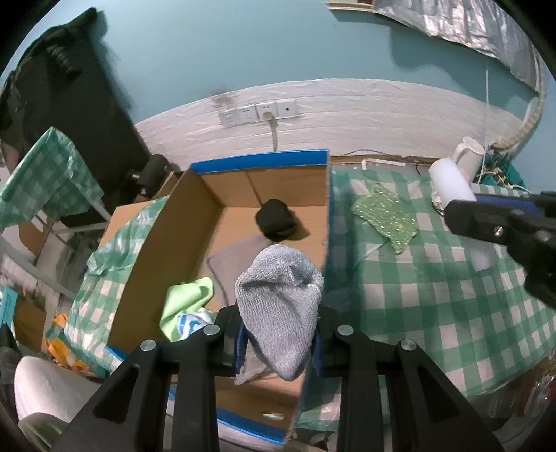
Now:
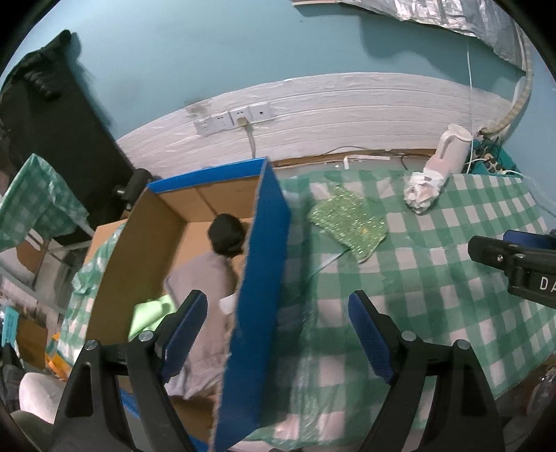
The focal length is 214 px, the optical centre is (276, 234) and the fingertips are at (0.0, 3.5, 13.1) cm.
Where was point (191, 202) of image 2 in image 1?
[234, 187]
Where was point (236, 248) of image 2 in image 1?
[287, 232]
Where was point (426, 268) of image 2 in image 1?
[449, 263]
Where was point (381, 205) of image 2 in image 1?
[411, 205]
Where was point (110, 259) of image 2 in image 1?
[146, 238]
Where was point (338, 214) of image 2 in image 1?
[378, 208]
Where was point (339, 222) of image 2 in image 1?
[380, 216]
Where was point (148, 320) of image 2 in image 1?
[183, 303]
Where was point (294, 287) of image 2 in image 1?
[341, 272]
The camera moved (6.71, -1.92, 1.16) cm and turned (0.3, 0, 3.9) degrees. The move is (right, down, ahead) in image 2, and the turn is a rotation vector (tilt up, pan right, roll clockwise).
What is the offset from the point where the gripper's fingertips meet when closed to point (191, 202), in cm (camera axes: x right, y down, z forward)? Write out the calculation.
Same point in image 1: (234, 187)
Lens distortion: too large to triangulate
Estimated depth ≈ 33.0 cm
Right of the camera ≈ -14.0 cm
Down from the camera ≈ -5.2 cm
Offset = (right, down, depth) - fingertips = (-14.0, -5.2, 33.0) - (0.0, 3.5, 13.1) = (-14.0, -8.7, 19.9) cm
Would the fingertips close on that exact spot? no
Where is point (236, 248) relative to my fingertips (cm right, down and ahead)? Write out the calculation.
Same point in image 1: (287, 232)
Lens distortion: small
Corrected for the turn = (287, 232) rotated by (-0.3, 0, -3.9) degrees = (287, 232)
Disparity in x = 287 - 236 = 51 px
Pixels from centre = 287 - 276 = 11 px
Depth = (focal length * move right - pixels from centre * move ahead) / disparity = (214 * 6.71 - 11 * 1.16) / 51 = (1435.94 - 12.76) / 51 = 1423.18 / 51 = 27.9 cm
Right of the camera = (x - centre x) * depth / focal length = (236 - 276) * 27.9 / 214 = -5.2 cm
Down from the camera = (y - centre y) * depth / focal length = (248 - 234) * 27.9 / 214 = 1.8 cm
Offset = (right, down, depth) - fingertips = (-5.2, 1.8, 27.9) - (0.0, 3.5, 13.1) = (-5.2, -1.7, 14.8) cm
Would the fingertips close on that exact spot? no
